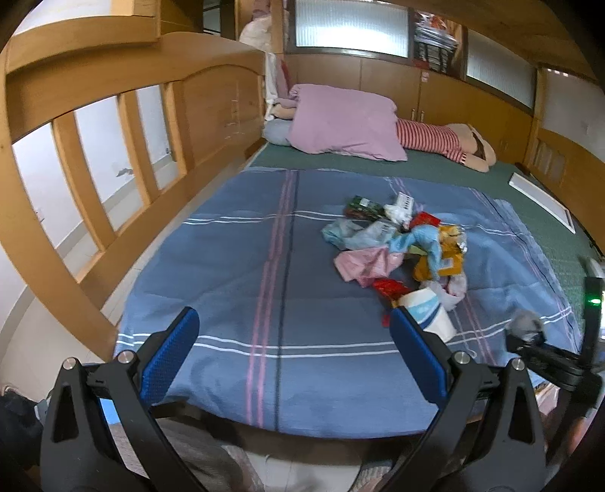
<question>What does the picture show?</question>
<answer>Two gripper jaws with blue pads face a wooden-framed bed, where a pile of cloths and colourful packages lies on a blue striped sheet near a pink pillow and a stuffed toy.</answer>
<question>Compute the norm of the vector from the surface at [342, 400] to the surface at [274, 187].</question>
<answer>53.3 cm</answer>
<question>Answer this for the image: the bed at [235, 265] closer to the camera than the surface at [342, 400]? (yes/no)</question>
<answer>no</answer>
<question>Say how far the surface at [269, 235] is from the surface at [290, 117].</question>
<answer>75.0 cm</answer>
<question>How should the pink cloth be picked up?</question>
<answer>Pinch a raised fold and lift gently.</answer>
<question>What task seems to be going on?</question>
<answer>The items piled on the bed are probably being sorted or tidied up.</answer>
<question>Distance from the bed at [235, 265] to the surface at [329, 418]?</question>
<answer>28.8 cm</answer>
